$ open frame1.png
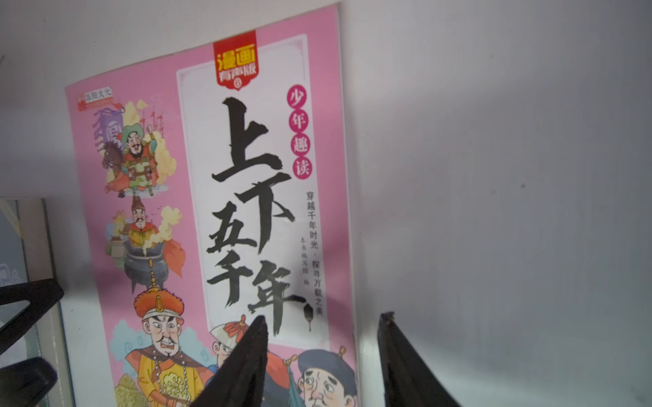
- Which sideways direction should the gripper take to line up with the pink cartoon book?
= left
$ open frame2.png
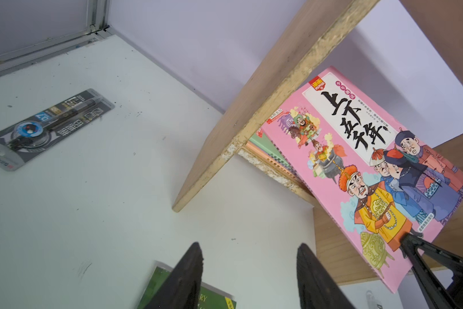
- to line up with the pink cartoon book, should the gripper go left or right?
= right
